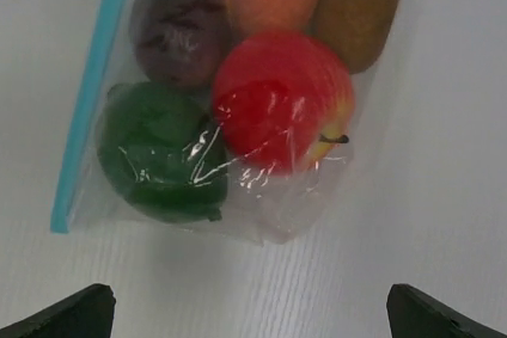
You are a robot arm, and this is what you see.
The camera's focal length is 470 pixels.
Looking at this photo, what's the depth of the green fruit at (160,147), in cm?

approx. 24.3 centimetres

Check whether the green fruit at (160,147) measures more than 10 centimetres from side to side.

no

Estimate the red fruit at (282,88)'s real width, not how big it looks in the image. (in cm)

approx. 7.7 centimetres

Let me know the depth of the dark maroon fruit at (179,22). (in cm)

approx. 25.6 centimetres

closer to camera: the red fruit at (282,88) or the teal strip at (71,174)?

the red fruit

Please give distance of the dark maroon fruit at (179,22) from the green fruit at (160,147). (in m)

approx. 0.073 metres

